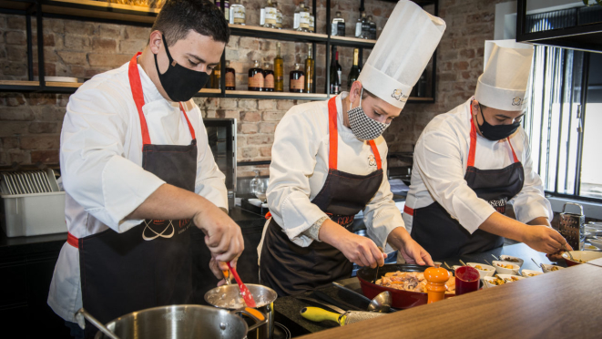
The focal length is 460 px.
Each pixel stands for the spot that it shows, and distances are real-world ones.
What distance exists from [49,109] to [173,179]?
5.59 ft

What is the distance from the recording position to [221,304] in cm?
114

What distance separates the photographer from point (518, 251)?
2.13 metres

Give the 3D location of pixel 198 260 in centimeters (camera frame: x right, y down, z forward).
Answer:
(-63, 55, 279)

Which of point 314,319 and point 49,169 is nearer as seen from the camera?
point 314,319

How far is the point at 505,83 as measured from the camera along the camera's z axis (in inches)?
85.4

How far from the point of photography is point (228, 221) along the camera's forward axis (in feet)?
3.56

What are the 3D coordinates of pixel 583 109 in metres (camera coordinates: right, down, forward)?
(2.15, -0.45, 3.49)

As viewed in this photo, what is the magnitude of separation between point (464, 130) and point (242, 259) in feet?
5.22

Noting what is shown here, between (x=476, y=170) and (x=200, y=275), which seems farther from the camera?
(x=200, y=275)

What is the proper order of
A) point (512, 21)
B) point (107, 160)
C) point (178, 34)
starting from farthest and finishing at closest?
point (512, 21) > point (178, 34) > point (107, 160)

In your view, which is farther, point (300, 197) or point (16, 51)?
point (16, 51)

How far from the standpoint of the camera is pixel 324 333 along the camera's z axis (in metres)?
0.61

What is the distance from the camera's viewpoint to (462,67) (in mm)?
4070

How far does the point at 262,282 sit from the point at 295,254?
25cm

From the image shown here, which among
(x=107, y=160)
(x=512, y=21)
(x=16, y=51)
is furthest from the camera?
(x=512, y=21)

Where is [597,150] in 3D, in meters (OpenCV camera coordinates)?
(2.28, -0.14, 3.52)

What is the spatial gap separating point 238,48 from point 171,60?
2.12 m

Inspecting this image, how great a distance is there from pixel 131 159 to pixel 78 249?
33cm

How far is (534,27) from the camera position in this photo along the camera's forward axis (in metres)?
1.78

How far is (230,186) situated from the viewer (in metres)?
3.17

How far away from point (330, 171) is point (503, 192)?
0.98 metres

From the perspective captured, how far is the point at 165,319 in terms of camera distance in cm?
91
